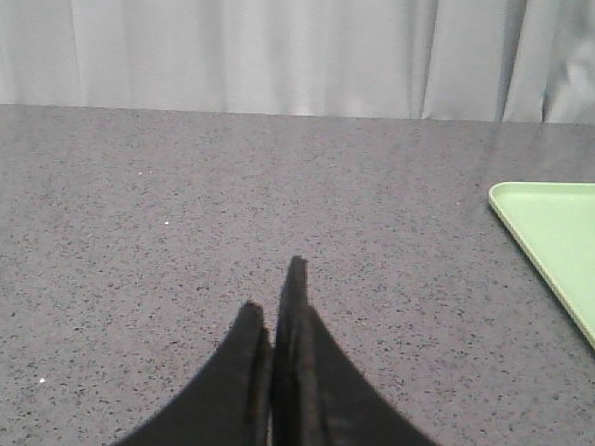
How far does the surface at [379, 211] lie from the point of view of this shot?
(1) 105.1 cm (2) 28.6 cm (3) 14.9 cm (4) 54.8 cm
4
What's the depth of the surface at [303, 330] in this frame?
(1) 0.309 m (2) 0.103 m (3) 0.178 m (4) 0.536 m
2
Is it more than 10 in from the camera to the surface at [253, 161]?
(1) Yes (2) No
1
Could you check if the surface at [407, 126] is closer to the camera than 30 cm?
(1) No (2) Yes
1
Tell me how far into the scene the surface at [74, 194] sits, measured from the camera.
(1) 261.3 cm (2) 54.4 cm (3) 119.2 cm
2
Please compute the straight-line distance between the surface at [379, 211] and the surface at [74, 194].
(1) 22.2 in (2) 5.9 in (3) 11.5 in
3
